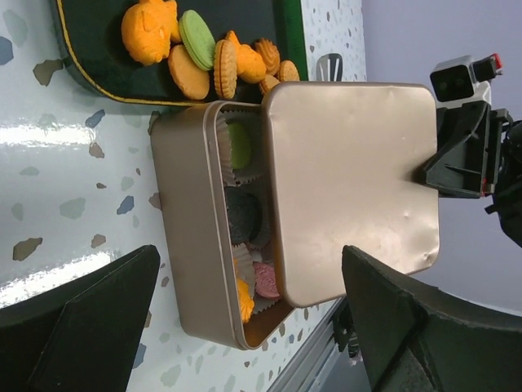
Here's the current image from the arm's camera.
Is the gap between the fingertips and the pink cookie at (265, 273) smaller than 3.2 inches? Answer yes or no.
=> No
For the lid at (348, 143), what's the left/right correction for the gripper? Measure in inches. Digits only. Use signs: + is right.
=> +3.1
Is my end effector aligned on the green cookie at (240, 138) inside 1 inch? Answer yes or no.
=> No
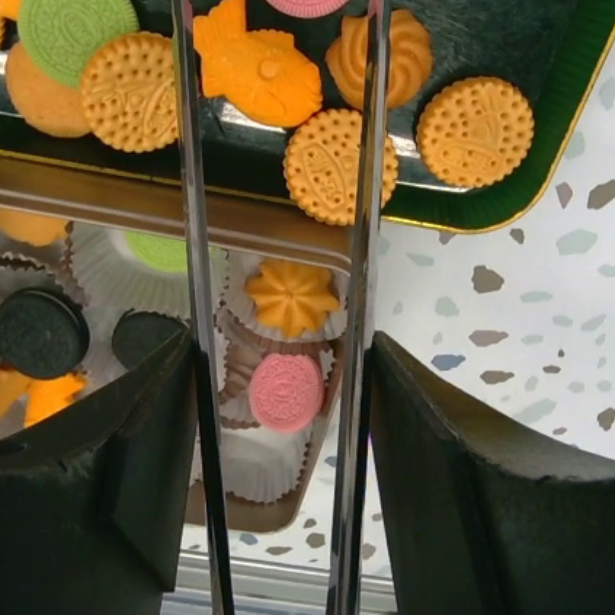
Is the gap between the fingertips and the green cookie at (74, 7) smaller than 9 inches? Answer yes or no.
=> Yes
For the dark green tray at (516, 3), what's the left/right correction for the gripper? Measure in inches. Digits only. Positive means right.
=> +3.6
